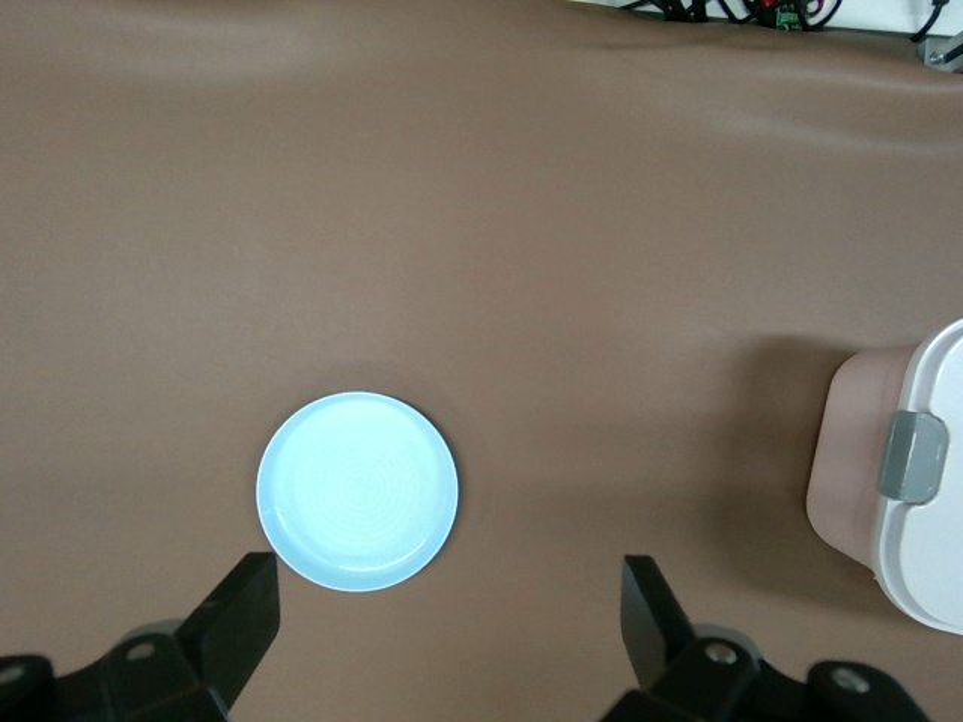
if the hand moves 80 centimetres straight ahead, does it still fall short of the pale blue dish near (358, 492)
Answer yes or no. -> No
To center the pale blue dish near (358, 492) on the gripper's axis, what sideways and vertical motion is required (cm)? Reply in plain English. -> The in-plane displacement from the gripper axis to the pale blue dish near (358, 492) amounts to 11.1 centimetres left and 9.1 centimetres down.
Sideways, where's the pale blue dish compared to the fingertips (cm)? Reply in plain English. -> The horizontal offset in the image from the tool tip to the pale blue dish is 11.1 centimetres left.
